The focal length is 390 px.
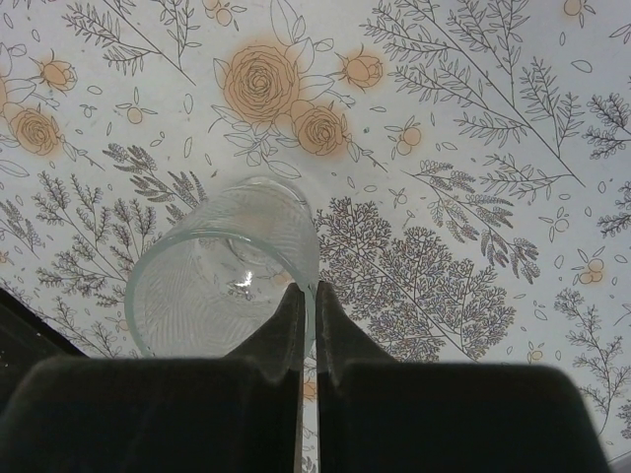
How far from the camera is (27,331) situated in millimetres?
287

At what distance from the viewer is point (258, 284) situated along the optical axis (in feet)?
0.682

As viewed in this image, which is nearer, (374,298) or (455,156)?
(455,156)

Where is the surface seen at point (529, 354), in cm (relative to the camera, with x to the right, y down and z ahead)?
(14.7, 7.8, 26.4)

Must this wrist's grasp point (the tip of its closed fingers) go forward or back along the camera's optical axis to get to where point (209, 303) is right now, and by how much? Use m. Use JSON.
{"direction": "forward", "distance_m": 0.031}

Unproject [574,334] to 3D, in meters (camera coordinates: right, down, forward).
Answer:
(0.173, 0.063, 0.256)

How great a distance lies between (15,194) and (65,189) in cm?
3.5

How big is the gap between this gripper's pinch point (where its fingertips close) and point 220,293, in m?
0.062

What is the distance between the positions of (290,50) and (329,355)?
0.586 feet

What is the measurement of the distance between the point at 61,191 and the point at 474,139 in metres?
0.254

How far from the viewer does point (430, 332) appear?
0.863 feet

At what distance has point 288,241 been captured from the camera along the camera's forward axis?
149mm

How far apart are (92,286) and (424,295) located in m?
0.228

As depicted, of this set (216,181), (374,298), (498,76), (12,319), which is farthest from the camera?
(12,319)

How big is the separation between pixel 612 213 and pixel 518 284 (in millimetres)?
67

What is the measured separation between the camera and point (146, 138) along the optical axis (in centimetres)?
22.8

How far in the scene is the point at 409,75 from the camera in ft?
0.677

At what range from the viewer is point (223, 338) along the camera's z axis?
0.171 meters

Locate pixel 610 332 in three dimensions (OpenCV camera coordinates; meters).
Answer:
(0.196, 0.061, 0.254)

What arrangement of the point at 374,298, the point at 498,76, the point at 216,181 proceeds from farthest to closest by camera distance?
1. the point at 374,298
2. the point at 216,181
3. the point at 498,76

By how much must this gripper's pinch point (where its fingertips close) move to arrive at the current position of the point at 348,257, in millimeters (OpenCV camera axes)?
(22, -8, 98)

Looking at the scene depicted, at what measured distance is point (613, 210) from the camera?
0.225 meters

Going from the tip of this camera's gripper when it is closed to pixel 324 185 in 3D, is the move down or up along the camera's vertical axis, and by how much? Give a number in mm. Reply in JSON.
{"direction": "up", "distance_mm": 52}

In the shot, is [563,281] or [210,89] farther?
[563,281]

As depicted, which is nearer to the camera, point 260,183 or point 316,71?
point 316,71

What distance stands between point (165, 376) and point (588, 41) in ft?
0.816

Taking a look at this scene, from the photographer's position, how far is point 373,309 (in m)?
0.260
